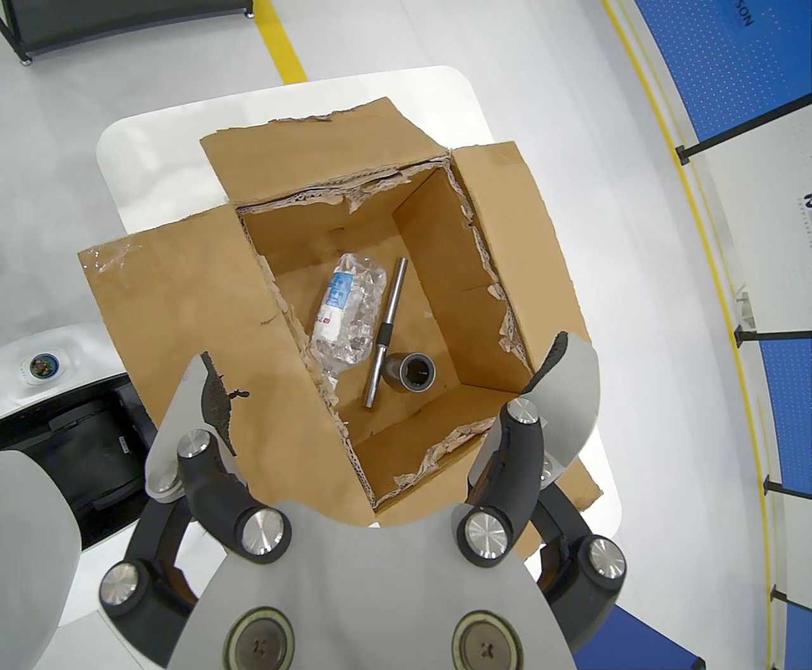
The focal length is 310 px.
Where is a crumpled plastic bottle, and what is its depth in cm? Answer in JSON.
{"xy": [347, 309], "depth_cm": 38.5}
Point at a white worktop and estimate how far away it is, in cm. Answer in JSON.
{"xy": [159, 127], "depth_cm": 36.8}
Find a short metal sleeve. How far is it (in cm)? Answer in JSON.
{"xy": [409, 372], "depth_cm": 43.4}
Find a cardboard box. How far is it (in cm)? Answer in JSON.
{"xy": [436, 216], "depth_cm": 37.9}
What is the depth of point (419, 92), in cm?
48.5
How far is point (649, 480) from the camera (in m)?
1.62
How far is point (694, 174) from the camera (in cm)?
188.7
